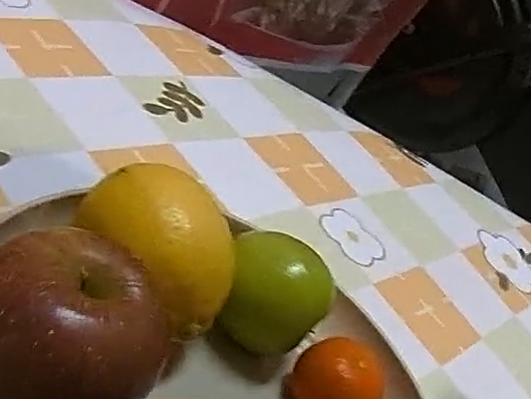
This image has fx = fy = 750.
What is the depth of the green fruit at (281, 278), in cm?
27.9
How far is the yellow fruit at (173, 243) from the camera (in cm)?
25.1
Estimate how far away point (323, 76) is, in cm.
132.7
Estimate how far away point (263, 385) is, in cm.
28.6
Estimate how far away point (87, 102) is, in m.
0.37
